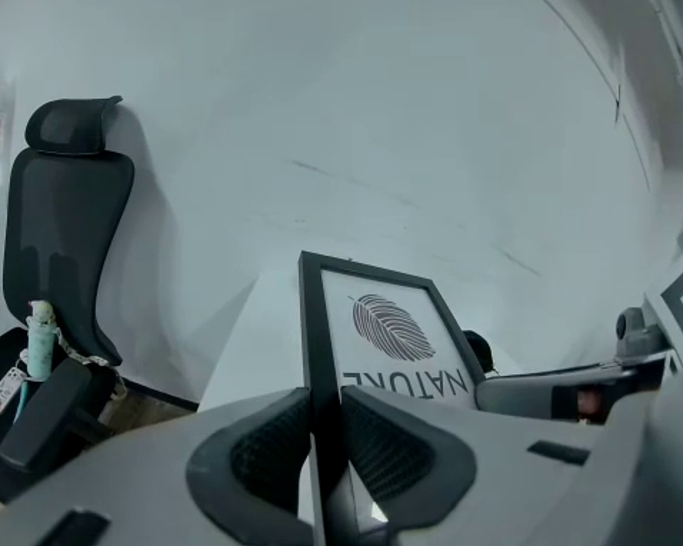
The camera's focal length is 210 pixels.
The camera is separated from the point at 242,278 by 22.3 inches.
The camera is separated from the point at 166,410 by 27.2 inches.
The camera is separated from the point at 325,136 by 18.5 inches.
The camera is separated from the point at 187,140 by 16.2 inches.
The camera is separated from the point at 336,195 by 20.7 inches.
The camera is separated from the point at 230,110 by 16.1 inches.
